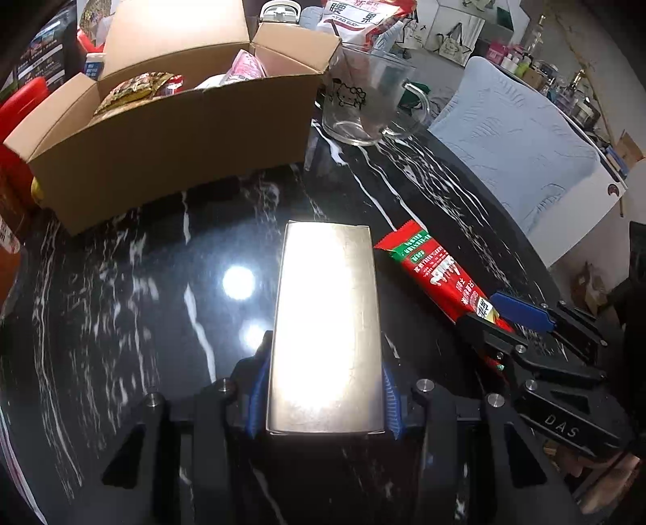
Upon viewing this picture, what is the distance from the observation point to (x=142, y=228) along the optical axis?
0.489 feet

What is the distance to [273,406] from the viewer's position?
0.261 ft

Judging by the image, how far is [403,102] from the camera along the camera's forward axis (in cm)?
165.5

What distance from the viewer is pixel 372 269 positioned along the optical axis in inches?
4.42

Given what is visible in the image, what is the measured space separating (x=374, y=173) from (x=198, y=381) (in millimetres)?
224

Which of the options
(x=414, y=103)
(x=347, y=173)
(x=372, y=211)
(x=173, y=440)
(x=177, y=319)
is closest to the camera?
(x=173, y=440)

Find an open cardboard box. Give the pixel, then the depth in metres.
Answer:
(169,133), 0.121 metres

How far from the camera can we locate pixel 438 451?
0.05 m

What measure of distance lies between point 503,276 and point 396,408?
19.7 cm

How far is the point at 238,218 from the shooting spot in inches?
6.59

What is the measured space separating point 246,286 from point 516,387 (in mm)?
158

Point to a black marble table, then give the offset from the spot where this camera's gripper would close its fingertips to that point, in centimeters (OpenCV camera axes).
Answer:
(122, 282), offset (-13.3, -2.8, -0.5)

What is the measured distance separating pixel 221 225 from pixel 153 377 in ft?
0.36

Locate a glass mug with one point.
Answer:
(363, 105)

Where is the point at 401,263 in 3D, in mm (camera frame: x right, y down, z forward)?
(51, -6, 153)

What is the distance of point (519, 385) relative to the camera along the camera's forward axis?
81 mm

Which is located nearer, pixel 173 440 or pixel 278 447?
pixel 173 440

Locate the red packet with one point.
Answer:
(428, 262)

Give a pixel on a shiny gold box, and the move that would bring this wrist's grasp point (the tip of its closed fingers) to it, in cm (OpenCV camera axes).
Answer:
(327,323), offset (0.3, -1.5, -3.3)

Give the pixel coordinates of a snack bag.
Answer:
(363,15)

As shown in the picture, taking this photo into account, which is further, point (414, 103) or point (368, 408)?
point (414, 103)

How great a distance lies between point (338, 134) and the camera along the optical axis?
23.9 centimetres

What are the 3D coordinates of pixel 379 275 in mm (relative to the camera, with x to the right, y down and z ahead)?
(38, 1, 163)
